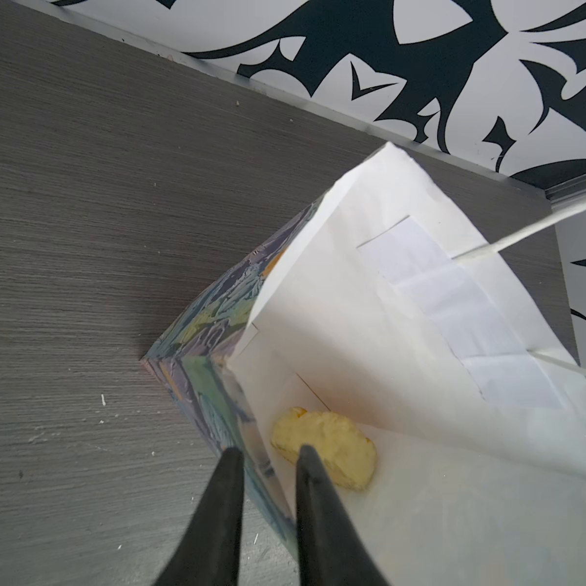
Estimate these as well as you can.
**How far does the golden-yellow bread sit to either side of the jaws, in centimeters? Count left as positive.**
-6.9

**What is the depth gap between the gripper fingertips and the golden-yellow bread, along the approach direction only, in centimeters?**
10.6

